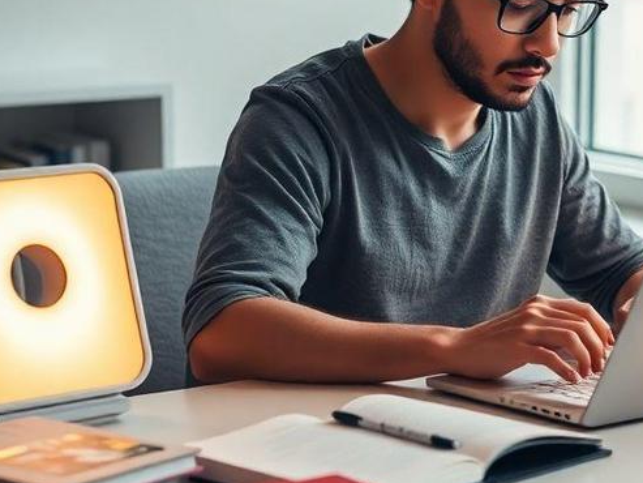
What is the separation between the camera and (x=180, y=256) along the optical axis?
2.33 m

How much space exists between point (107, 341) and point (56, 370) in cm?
6

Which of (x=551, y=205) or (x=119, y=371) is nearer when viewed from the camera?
(x=119, y=371)

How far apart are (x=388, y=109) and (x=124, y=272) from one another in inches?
20.9

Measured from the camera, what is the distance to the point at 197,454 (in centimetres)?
153

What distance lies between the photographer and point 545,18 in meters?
2.08

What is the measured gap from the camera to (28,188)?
1.78m

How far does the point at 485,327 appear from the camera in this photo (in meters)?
1.79

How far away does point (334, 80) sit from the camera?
2.21 metres

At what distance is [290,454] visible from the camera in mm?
1500

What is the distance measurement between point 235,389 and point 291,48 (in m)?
1.91

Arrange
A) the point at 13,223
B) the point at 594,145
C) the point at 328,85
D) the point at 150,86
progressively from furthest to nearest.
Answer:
1. the point at 594,145
2. the point at 150,86
3. the point at 328,85
4. the point at 13,223

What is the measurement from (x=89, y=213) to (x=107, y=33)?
1711 millimetres

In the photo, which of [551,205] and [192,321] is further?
[551,205]

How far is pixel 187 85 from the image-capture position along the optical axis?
3.58 m

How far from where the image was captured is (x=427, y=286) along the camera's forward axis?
2256 millimetres

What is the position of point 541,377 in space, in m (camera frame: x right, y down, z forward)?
(0.24, 0.15, 1.83)

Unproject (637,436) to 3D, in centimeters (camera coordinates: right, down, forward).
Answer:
(31, 19, 163)

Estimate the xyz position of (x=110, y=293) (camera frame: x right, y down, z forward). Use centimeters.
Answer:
(-22, 5, 182)

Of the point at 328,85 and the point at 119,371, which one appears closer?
the point at 119,371

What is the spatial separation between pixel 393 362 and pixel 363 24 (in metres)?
2.01

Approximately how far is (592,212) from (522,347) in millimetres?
678

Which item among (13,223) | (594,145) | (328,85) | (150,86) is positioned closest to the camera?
(13,223)
